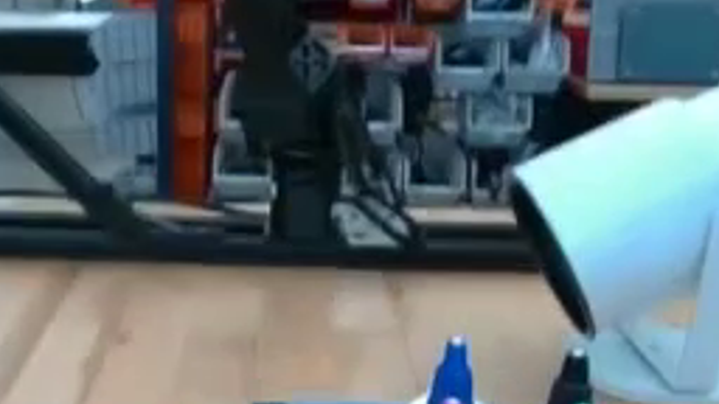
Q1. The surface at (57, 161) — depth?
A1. approximately 69.2cm

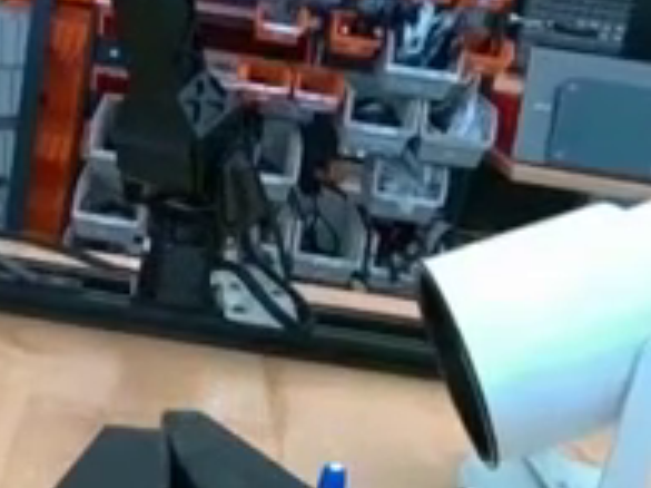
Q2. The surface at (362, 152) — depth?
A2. approximately 225.5cm

